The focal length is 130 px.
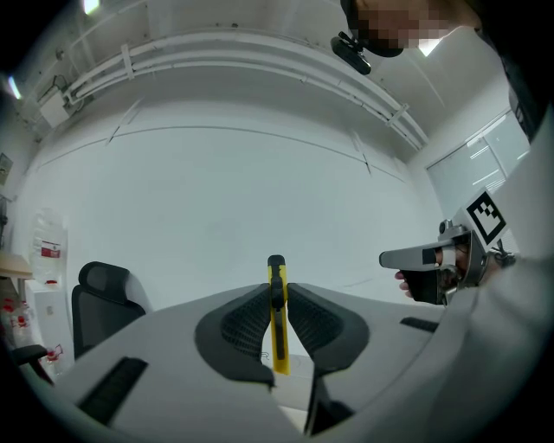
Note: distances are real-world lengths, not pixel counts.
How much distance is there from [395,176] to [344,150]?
34.45 inches

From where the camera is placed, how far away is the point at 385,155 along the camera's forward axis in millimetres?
1417

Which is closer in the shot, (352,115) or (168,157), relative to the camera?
(168,157)

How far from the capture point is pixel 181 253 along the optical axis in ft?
1.72

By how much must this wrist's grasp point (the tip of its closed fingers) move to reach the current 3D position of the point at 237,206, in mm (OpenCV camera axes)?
(-217, -130, 557)

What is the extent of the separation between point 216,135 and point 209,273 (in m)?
0.89

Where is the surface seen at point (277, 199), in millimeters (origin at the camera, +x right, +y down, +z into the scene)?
(0, -124, 742)

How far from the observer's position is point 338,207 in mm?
849

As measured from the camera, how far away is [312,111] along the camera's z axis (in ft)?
4.08

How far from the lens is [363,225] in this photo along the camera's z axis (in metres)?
0.86

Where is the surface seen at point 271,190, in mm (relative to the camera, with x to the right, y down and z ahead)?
(-35, -176, 749)

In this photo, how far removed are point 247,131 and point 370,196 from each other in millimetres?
1155

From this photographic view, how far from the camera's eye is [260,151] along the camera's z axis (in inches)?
32.19

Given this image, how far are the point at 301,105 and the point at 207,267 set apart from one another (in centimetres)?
181.2

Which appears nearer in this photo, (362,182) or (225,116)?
(225,116)

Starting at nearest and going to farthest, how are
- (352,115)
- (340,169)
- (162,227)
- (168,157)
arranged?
(162,227)
(168,157)
(340,169)
(352,115)

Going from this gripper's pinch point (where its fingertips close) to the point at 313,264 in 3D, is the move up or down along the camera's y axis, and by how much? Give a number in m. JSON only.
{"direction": "down", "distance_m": 0.185}

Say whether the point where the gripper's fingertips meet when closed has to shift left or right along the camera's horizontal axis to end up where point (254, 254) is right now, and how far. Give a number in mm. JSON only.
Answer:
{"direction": "left", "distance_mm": 117}

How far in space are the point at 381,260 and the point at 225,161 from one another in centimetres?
85.3

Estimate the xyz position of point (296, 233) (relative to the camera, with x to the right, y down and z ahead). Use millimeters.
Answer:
(105, 68, 709)

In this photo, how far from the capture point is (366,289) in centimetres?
71.8

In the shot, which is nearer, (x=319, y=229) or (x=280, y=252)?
(x=280, y=252)

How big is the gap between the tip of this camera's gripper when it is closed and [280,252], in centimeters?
55.5

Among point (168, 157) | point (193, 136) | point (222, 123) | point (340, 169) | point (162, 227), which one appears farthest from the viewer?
point (340, 169)

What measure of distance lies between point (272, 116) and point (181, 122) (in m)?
0.77

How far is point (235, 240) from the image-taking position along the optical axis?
61.3 centimetres

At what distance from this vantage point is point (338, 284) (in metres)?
0.68
